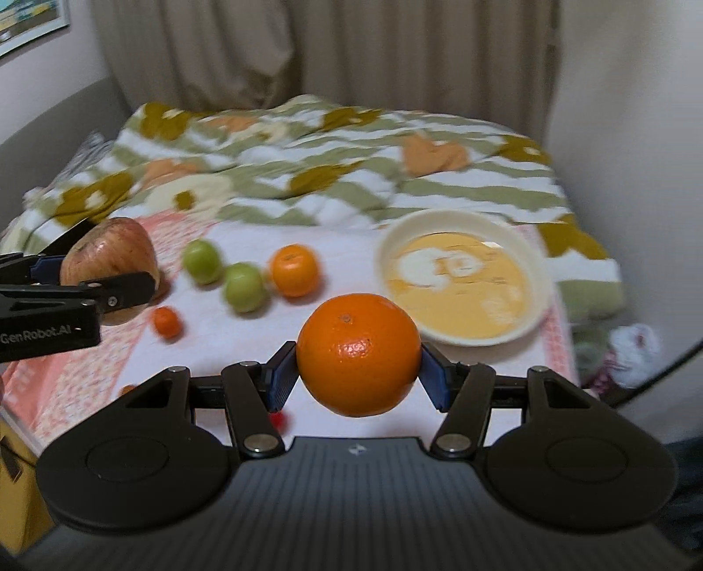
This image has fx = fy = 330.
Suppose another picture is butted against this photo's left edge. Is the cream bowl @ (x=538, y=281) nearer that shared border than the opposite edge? no
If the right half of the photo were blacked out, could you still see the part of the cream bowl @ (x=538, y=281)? no
